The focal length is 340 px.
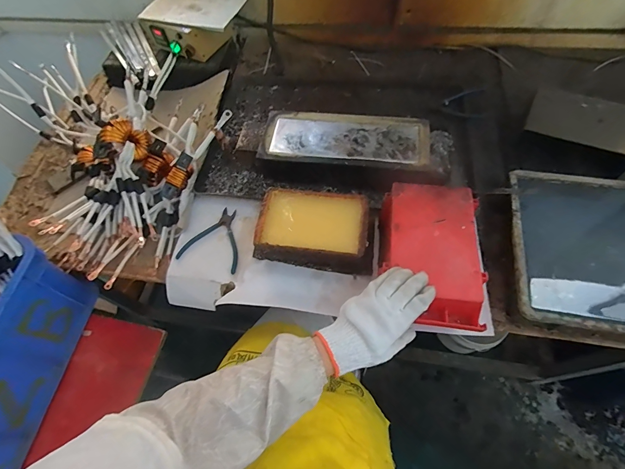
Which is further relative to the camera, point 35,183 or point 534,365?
point 534,365

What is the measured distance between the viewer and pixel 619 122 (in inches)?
27.14

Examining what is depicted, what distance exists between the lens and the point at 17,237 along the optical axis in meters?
0.576

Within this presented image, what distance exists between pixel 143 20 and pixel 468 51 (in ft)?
2.938

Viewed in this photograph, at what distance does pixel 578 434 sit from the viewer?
45.82 inches

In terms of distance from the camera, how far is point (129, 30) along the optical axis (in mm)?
1035

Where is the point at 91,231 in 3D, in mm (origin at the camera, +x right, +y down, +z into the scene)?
(-454, -7, 692)

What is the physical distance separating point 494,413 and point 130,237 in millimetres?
1309

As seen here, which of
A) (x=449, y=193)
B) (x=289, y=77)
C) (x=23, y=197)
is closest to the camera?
(x=449, y=193)

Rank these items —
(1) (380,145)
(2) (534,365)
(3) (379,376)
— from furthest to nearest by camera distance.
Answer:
(3) (379,376) > (2) (534,365) > (1) (380,145)

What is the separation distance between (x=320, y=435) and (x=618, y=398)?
1.277 metres

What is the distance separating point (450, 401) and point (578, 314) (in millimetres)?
867

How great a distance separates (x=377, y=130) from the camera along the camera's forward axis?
70.5 cm

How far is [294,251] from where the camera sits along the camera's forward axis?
60.5 cm

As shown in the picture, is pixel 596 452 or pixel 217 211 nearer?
pixel 217 211

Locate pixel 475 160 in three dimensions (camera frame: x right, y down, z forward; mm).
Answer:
(358, -163, 738)

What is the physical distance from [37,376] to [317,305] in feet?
1.737

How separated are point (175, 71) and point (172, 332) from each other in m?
0.977

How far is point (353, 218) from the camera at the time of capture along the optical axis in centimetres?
62.6

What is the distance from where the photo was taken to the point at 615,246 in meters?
0.603

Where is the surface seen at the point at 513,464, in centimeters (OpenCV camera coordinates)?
(67.4, 77.0, 113.0)

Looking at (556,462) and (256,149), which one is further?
(556,462)

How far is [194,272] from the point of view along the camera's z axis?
66.8 centimetres
